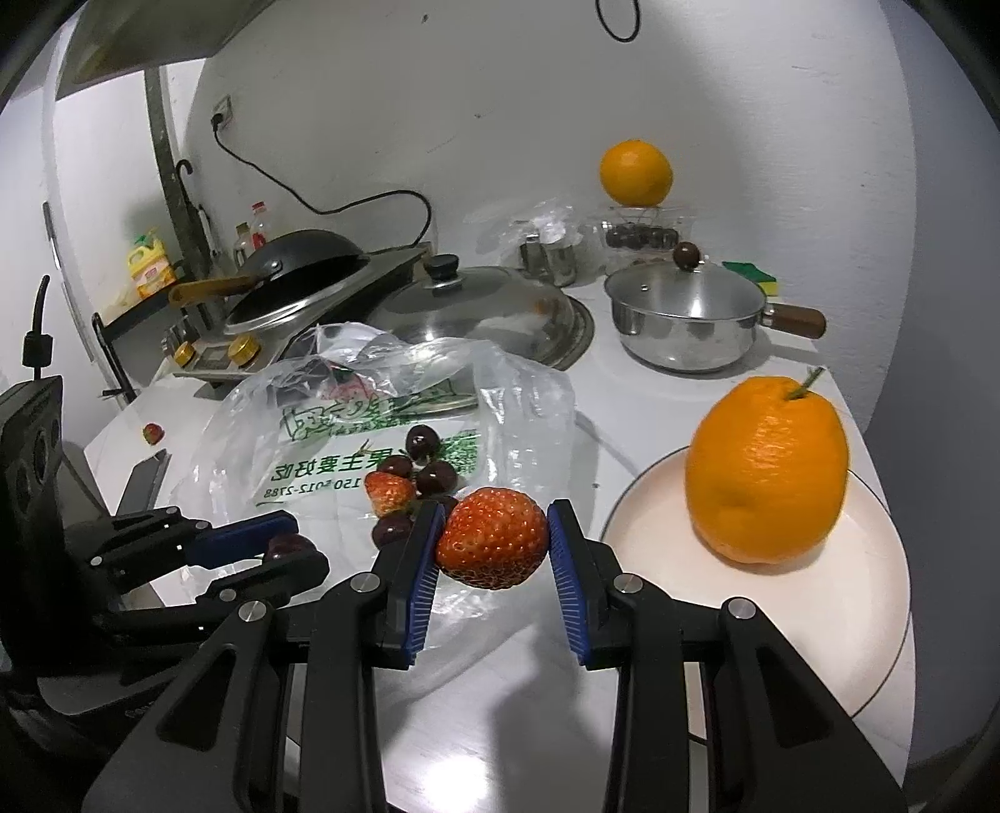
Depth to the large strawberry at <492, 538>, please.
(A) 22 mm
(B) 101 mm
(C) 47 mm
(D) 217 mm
B
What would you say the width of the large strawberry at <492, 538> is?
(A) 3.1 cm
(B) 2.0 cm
A
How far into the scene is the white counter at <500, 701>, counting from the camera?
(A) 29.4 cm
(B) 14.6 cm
B
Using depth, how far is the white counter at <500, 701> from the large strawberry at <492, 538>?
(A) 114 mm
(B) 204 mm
A
